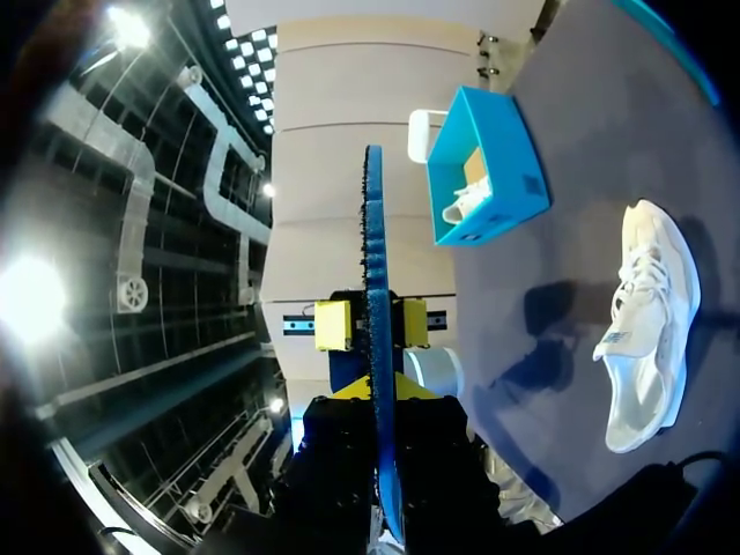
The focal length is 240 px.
In camera coordinates, the spot at pixel <200, 280> has a depth of 14 ft.
The nearer to the camera, of the spot at pixel <545, 178> and the spot at pixel <252, 250>, is the spot at pixel <545, 178>.
From the viewpoint, the spot at pixel <268, 396> is farther than the spot at pixel <407, 116> by approximately 15 ft.
In this photo, of the spot at pixel <258, 359> and the spot at pixel <400, 148>, the one closer to the camera is the spot at pixel <400, 148>.
The Euclidean distance from the spot at pixel <407, 116> to the spot at pixel <268, 396> measures 25 ft.
